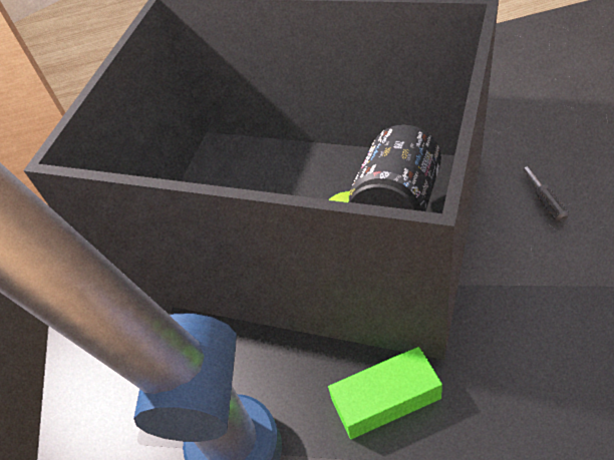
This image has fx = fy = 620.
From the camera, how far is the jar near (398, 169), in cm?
61.0cm.

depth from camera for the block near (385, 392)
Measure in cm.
It's roughly 58.5cm from the lens.

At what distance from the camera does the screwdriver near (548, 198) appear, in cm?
It's about 72.6cm away.

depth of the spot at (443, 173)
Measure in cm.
Approximately 79.0cm.

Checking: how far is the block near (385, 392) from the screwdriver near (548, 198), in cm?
I get 31.3cm.

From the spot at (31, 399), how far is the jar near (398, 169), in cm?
Close to 67.8cm.

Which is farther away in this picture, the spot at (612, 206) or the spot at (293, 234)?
The spot at (612, 206) is more distant.

